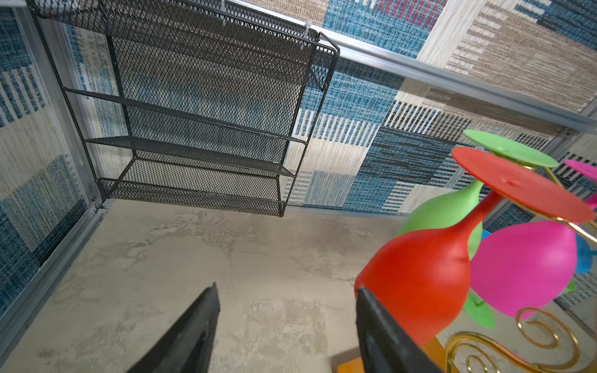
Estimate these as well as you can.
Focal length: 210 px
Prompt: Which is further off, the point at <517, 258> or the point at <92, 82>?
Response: Of the point at <517, 258> and the point at <92, 82>, the camera is farther from the point at <92, 82>.

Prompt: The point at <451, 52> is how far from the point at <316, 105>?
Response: The estimated distance from the point at <451, 52> to the point at <316, 105> is 11.7in.

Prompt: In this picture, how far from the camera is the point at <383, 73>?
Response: From where the picture was taken, the point at <383, 73> is about 17.5in away.

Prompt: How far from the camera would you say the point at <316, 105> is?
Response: The estimated depth of the point at <316, 105> from the camera is 18.4in.

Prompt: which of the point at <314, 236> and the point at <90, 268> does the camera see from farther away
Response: Comparing how far the point at <314, 236> and the point at <90, 268> are from the camera, the farther is the point at <314, 236>.

